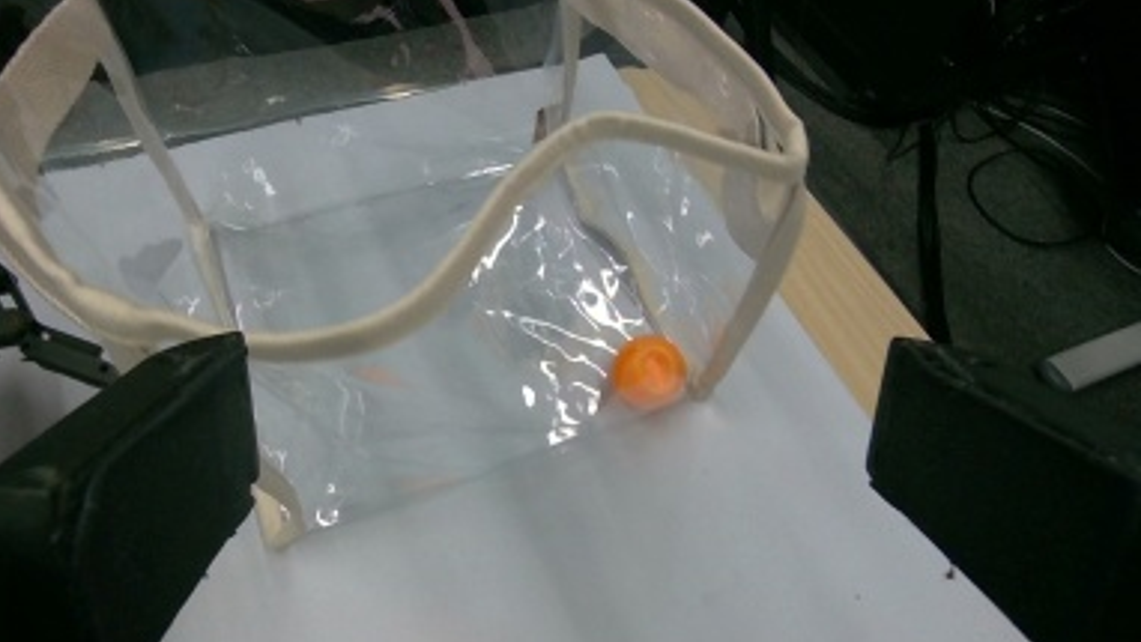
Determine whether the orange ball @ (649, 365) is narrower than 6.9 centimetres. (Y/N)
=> Y
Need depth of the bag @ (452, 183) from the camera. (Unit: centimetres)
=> 43.4
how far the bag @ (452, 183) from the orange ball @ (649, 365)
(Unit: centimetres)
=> 18.2
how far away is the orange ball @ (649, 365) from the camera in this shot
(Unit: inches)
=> 13.8
